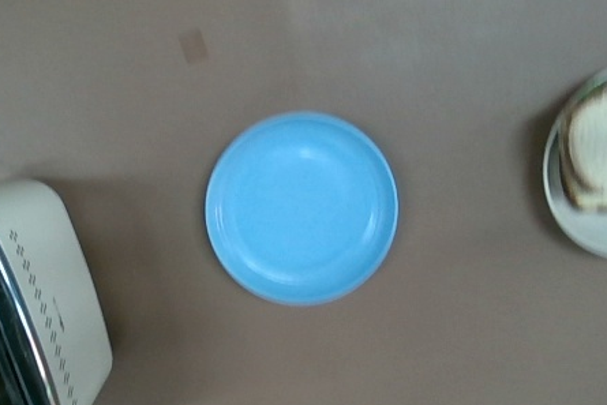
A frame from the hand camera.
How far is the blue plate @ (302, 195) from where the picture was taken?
around 562 mm
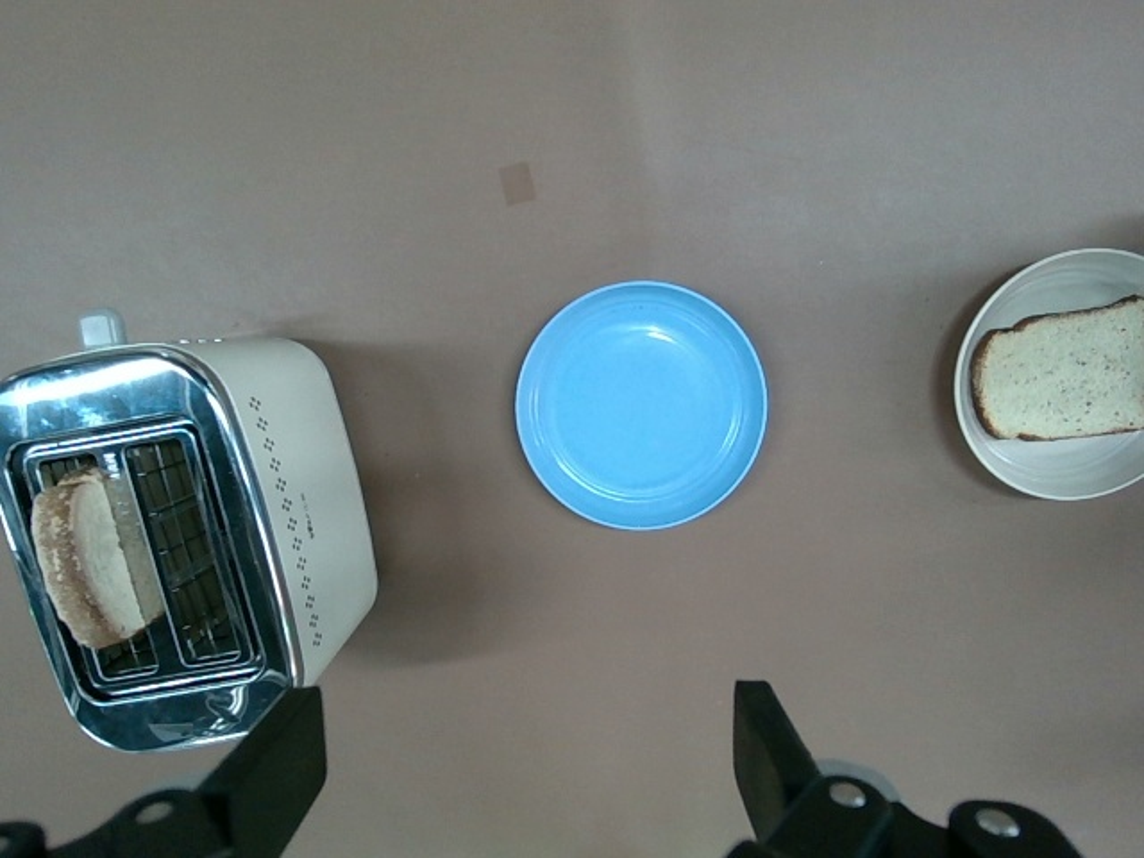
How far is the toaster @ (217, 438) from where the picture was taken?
around 398 mm
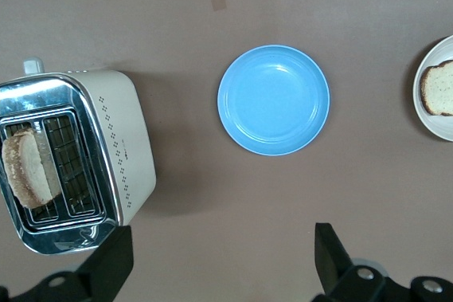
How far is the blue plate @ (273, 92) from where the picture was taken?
around 564 mm
